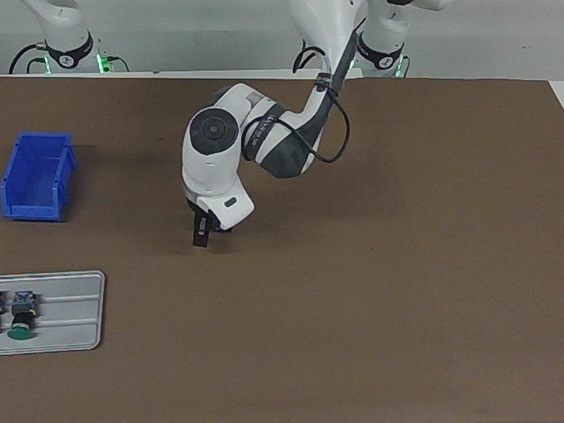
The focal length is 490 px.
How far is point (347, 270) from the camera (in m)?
0.942
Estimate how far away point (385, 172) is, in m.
1.075
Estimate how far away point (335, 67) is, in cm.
74.3
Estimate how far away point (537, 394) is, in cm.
81.9
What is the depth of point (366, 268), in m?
0.945
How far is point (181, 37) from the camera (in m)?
1.916
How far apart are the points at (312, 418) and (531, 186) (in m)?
0.706
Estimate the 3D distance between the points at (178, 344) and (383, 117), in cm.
70.9
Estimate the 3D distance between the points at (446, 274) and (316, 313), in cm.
26.9
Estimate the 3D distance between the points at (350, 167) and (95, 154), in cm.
57.0
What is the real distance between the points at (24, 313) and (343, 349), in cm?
56.6
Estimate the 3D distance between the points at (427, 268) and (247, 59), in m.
1.297
